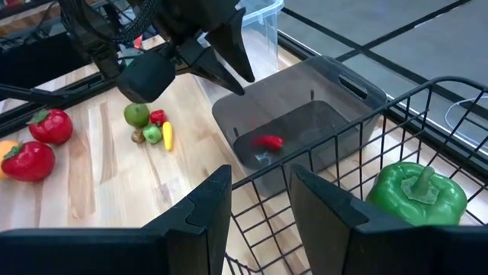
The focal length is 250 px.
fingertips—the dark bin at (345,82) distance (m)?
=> about 0.301 m
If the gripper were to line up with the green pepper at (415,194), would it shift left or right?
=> right
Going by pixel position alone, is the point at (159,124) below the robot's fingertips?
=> no
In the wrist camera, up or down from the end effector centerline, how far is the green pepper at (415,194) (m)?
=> 0.069 m down
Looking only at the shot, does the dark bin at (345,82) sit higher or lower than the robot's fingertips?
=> higher
